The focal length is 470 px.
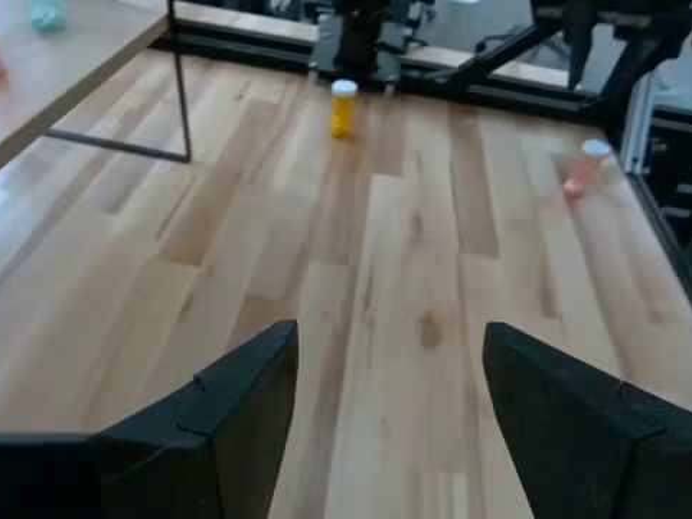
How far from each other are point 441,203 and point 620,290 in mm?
189

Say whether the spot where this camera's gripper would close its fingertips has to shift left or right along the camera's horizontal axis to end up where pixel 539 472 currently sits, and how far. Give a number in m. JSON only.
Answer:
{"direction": "right", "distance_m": 0.022}

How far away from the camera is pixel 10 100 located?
0.885 feet

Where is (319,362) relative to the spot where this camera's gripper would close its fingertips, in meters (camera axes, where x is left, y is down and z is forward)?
(0.032, 0.056, 0.234)

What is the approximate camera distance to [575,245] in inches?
18.34

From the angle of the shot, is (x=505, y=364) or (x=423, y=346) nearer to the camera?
(x=505, y=364)

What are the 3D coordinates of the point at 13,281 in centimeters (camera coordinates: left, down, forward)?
(25.5, 1.7, 36.1)

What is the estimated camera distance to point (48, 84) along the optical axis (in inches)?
11.25

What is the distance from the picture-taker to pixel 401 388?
0.34 meters

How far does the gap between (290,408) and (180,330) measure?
0.28 m

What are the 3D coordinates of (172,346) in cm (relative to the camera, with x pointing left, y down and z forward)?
(12.5, 6.3, 33.9)

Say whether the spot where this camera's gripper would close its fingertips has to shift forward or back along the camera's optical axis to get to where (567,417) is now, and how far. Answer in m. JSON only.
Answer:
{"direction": "back", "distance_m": 0.036}

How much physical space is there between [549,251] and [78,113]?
1.731 ft

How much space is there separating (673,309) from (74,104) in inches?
20.08

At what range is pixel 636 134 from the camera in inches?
22.87

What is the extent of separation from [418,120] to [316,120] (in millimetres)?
134

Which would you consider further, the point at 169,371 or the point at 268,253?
the point at 268,253

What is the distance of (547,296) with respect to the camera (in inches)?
16.30

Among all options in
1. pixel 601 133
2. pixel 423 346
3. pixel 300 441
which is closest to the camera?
pixel 300 441

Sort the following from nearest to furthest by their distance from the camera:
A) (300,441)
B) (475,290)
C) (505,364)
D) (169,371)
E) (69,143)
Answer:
(505,364)
(300,441)
(169,371)
(475,290)
(69,143)

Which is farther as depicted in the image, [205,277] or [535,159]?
[535,159]

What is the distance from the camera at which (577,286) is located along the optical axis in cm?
42.7

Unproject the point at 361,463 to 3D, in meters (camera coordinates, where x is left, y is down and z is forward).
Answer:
(-0.010, 0.131, 0.297)

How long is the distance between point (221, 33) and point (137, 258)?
1.431 feet

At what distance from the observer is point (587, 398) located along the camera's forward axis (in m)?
0.07

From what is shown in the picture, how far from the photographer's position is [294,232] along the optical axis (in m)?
0.43

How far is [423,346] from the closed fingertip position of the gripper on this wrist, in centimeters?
26.3
